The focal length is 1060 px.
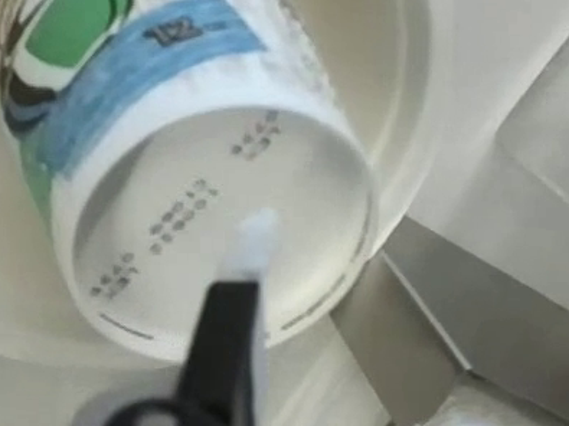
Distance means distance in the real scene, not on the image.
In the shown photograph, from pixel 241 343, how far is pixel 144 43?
75 millimetres

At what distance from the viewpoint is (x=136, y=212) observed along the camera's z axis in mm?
193

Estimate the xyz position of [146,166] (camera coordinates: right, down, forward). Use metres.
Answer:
(-0.024, -0.008, 0.189)

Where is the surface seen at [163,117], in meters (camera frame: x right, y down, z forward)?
(-0.020, -0.016, 0.180)

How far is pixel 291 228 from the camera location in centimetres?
20.8

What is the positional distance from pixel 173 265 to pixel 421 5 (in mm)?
99

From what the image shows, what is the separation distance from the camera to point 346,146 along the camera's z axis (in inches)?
7.74

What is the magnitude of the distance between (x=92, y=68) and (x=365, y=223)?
0.200ft

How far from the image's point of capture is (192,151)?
0.626 ft

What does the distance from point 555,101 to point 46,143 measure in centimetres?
20.1

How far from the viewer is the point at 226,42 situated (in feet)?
0.639

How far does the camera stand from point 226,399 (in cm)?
12.7

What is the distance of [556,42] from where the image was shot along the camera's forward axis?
33.6 cm

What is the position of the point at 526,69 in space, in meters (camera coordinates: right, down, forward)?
(0.078, -0.046, 0.337)

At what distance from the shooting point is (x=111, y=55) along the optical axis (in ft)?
0.634

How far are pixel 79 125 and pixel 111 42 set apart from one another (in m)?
0.018

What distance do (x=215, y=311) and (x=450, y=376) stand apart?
0.115 metres

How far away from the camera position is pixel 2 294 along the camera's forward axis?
0.267 m
